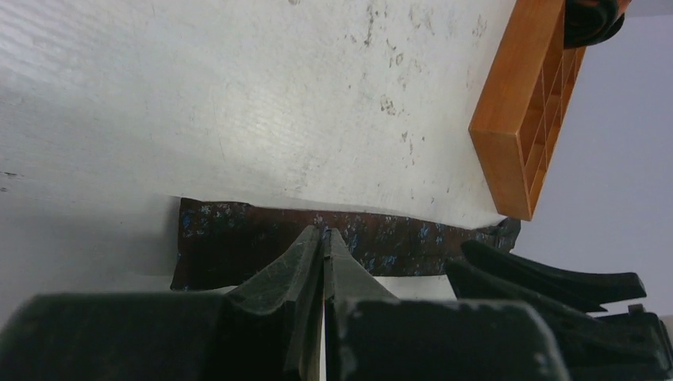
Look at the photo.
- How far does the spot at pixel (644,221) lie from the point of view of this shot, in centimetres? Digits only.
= 66.2
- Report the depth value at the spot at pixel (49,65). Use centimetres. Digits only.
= 9.4
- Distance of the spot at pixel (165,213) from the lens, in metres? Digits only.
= 0.129
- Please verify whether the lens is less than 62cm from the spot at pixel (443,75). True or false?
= true
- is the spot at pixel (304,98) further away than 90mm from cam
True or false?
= true
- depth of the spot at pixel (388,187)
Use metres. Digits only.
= 0.259
